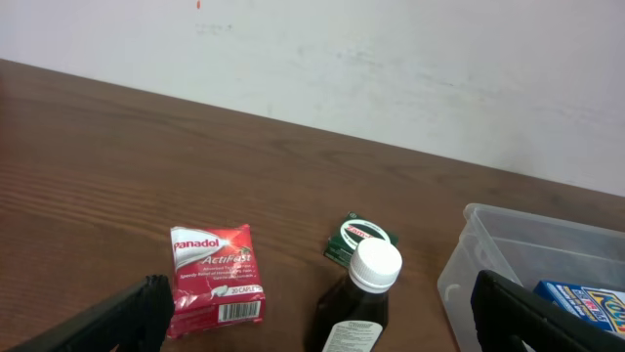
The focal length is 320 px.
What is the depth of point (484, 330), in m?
0.088
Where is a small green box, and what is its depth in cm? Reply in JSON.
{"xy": [356, 229], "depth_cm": 34.8}
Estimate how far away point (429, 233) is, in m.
0.419
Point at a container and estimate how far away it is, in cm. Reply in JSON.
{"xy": [532, 247], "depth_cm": 31.3}
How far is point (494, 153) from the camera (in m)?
0.635
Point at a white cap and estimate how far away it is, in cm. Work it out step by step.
Location: (376, 258)
Opposite edges: (363, 288), (387, 241)
Apparent size = √((387 − 363)² + (288 − 241)²) = 53 px
Actual size ≈ 3.3 cm
Distance from the camera = focal length × actual size / apparent size = 320 × 3.3 / 53 = 19.9 cm
